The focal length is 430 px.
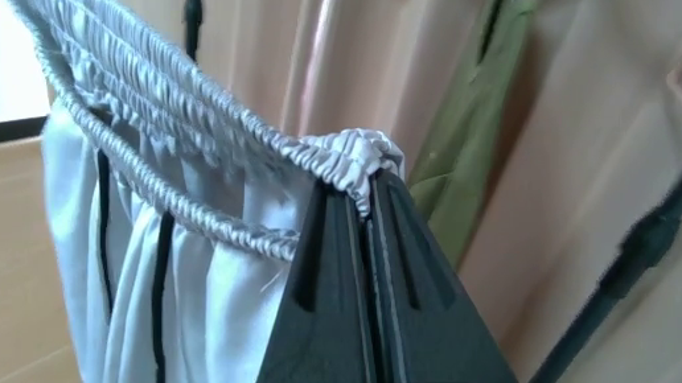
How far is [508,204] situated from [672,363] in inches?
12.06

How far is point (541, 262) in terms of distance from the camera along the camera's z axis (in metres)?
0.647

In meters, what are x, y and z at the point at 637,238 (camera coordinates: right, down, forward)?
(0.273, 0.043, 0.399)

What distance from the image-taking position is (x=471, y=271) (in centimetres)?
72.1

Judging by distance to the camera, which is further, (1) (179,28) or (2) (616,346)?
(1) (179,28)

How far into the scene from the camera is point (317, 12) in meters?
0.747

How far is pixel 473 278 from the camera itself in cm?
72.4

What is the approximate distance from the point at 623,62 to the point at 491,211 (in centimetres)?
25.6

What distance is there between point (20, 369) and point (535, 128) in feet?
3.788

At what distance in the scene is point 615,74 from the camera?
0.521m

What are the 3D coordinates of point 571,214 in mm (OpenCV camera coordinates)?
(319, 32, 600)

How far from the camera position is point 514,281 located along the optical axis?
68.0 cm

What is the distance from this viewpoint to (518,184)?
0.622m

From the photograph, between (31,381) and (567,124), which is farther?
(31,381)

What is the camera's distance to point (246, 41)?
88.0 cm

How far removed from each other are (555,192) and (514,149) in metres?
0.080

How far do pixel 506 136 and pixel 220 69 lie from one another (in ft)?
2.058

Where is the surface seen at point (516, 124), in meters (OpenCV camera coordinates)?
(0.242, -0.092, 0.600)

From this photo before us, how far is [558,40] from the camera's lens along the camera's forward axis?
0.540m

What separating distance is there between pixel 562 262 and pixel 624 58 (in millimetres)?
285
